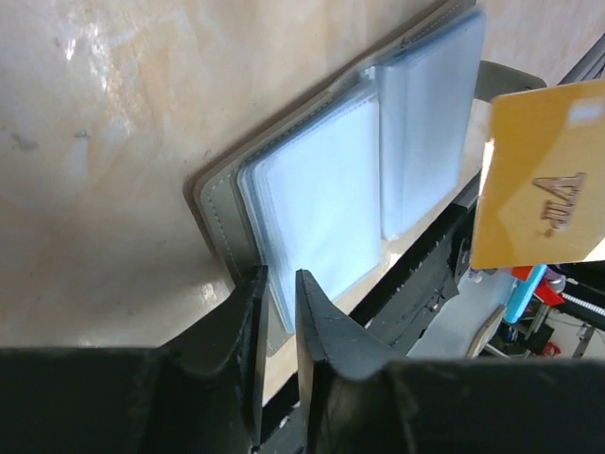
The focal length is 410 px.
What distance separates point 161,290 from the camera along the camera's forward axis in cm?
12.3

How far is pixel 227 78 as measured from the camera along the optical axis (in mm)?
109

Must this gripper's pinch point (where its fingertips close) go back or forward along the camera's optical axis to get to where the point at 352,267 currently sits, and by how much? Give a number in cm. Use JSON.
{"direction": "forward", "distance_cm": 4.2}

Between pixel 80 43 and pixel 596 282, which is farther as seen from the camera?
pixel 596 282

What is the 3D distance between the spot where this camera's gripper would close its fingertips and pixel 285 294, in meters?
0.014

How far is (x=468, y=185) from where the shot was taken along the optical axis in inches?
13.86

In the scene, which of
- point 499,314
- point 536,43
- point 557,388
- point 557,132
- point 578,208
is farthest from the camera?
point 499,314

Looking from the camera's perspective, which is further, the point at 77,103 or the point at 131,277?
the point at 131,277

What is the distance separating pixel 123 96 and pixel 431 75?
123 mm

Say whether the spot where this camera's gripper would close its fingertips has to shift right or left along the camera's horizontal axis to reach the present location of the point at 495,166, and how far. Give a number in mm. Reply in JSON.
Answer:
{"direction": "right", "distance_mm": 73}

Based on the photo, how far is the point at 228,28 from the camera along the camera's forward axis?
4.05 inches

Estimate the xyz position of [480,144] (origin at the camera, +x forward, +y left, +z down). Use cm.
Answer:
(30.7, -13.0, -6.1)

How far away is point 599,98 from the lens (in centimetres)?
12.1

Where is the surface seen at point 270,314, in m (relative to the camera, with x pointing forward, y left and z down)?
(0.165, 0.013, 0.035)

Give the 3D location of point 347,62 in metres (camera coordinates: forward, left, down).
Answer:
(0.146, -0.016, -0.058)

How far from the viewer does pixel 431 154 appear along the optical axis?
7.76 inches

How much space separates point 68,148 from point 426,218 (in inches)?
9.78

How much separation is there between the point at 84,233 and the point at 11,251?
0.62 inches

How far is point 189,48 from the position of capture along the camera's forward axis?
0.318 ft

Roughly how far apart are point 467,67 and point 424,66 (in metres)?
0.036

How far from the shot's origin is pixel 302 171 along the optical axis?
13.4 centimetres

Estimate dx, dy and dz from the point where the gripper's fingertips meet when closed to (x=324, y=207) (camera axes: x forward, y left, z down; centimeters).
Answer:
(0.4, -1.7, -2.7)

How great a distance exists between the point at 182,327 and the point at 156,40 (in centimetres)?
9.1

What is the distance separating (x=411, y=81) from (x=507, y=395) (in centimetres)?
14.4

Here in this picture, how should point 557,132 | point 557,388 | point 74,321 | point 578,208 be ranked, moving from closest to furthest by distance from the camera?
point 557,388, point 74,321, point 557,132, point 578,208

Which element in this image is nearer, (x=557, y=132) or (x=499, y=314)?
(x=557, y=132)

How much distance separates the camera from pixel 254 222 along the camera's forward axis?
13.1 centimetres
